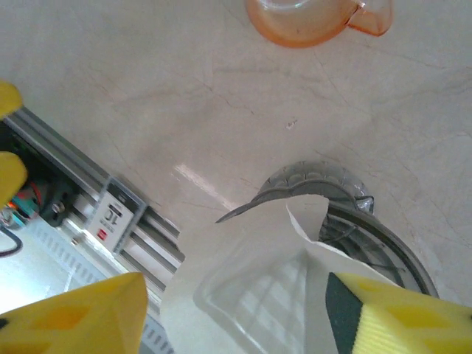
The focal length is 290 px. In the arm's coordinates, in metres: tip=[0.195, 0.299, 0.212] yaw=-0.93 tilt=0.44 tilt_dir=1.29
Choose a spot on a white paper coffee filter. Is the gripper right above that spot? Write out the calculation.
White paper coffee filter: at (280, 280)
Where the gripper would land: (260, 248)
Error right in the picture ~ 0.005 m
Error up in the picture ~ -0.030 m
Picture right, in the arm's axes = (cos(yaw), sin(yaw)) = (cos(-0.93), sin(-0.93)) = (0.598, -0.802)
Picture up, in the arm's axes = (-sin(yaw), cos(yaw)) = (0.802, 0.598)
Move = error right * picture right + error up * picture up = 0.005 * (0.598, -0.802) + (-0.030) * (0.802, 0.598) = (-0.021, -0.022) m
New position = tip + move = (0.195, 0.299) + (-0.021, -0.022) = (0.174, 0.277) m
Length of the move = sqrt((-0.021)**2 + (-0.022)**2) = 0.030 m
Lined up (within 0.02 m)? 0.030 >= 0.02, so no
